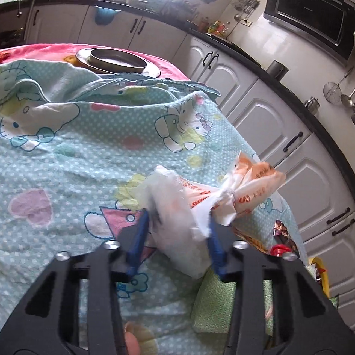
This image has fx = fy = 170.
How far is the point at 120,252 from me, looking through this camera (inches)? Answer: Close to 2.9 inches.
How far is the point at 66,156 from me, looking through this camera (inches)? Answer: Close to 5.0 inches.
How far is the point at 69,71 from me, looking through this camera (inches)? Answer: Close to 5.9 inches.
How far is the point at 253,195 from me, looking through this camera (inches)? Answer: Close to 6.2 inches.
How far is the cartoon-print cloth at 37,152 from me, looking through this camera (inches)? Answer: Close to 4.3 inches.
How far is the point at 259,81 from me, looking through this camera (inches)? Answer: Close to 27.6 inches.
